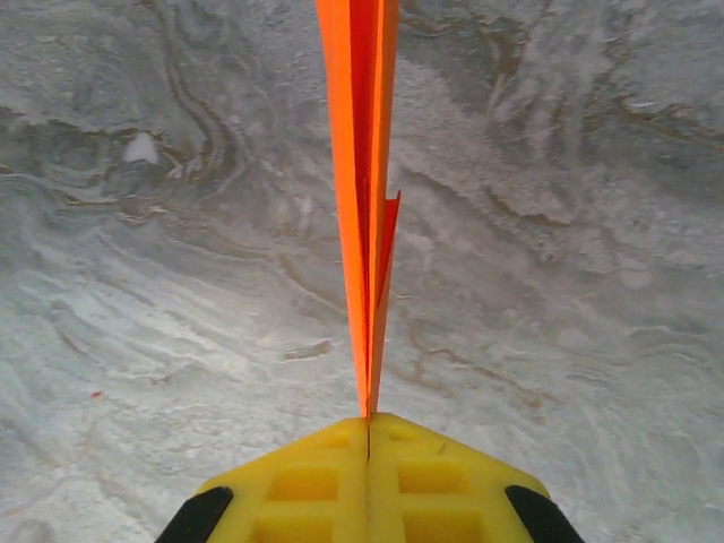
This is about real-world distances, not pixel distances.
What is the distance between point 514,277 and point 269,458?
0.153 m

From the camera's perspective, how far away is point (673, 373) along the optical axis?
181mm

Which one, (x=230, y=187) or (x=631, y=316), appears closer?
(x=631, y=316)

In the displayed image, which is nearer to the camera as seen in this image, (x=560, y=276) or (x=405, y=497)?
(x=405, y=497)

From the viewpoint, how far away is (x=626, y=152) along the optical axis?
7.69 inches

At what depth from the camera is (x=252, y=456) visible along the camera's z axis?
0.211m

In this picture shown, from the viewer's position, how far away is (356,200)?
78 mm

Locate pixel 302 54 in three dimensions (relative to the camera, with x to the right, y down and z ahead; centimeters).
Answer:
(-3.2, -11.5, 23.3)

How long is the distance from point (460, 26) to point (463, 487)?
0.219 meters

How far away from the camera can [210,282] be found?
0.227 meters

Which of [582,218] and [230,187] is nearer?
[582,218]

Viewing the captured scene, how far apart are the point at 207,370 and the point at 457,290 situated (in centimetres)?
13.0

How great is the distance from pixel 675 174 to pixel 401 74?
0.134m

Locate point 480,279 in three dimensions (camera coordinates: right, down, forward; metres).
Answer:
(0.053, 0.004, 0.201)

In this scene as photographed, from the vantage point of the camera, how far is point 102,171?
24.9 centimetres

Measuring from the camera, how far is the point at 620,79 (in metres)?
0.200

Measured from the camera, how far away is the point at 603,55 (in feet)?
0.665

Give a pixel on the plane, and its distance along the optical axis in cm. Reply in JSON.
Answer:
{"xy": [362, 170], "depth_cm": 7.7}
